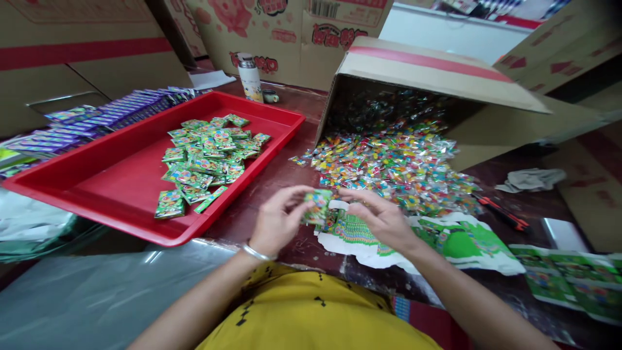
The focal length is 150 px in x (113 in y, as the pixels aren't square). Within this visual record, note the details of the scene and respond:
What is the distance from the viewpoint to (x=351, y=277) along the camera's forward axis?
12.30 inches

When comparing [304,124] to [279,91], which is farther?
[279,91]

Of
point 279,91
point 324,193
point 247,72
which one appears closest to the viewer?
point 324,193

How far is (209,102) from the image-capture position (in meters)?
0.524

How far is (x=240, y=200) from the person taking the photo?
386mm

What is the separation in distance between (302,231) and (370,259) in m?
0.159

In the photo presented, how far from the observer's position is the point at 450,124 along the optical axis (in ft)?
1.491

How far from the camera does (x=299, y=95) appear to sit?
30.10 inches

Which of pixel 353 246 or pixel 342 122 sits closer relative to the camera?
pixel 353 246

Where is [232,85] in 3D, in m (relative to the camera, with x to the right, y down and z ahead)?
(-0.397, -0.574, 0.742)

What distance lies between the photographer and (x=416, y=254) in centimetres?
21.8

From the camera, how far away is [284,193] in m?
0.236

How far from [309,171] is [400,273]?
386 mm

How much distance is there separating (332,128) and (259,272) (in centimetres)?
58.0

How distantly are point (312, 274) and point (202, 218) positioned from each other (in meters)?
0.243

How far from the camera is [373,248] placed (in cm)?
32.4

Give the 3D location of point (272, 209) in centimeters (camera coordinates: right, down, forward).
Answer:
(-6.0, 6.8, 22.1)

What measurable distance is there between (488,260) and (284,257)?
452 millimetres

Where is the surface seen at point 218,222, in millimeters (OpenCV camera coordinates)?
(-219, 147, 348)

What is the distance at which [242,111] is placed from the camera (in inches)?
23.18

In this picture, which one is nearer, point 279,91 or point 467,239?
point 467,239

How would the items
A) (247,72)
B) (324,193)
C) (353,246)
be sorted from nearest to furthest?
(324,193) < (353,246) < (247,72)

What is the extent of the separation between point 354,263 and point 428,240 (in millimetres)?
185
